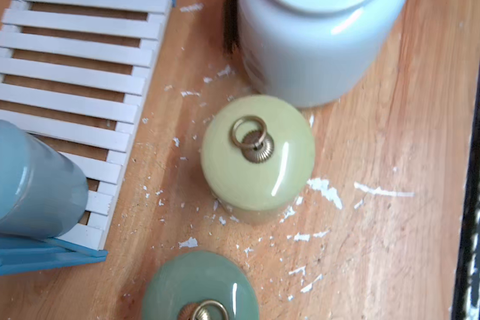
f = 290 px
Input: width of the olive canister at pixel (259, 144)? Use centimetres. Just the number.
Output: 7.9
Input: Range to the olive canister at pixel (259, 144)? Use centimetres. Just the number.
Output: 19.1
Input: What is the Euclidean distance between the green canister at pixel (199, 306) and the olive canister at pixel (259, 144)? Use centimetres. Just the number.
Output: 10.4
Input: Tell me how far into the scene the green canister at pixel (199, 306) sits, measured from the camera. Use centimetres. Just the number.
Output: 18.0
